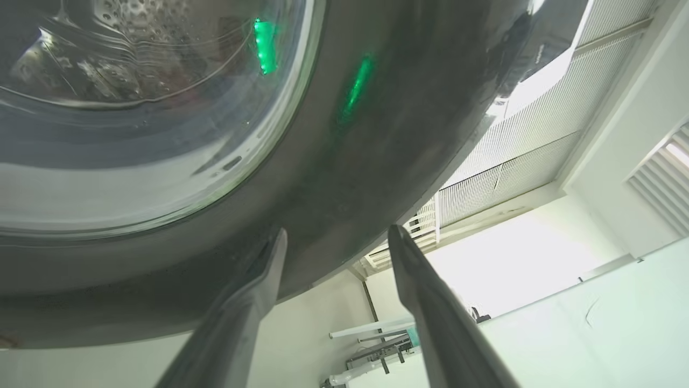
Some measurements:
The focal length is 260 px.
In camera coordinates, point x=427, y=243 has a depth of 2.910 m.
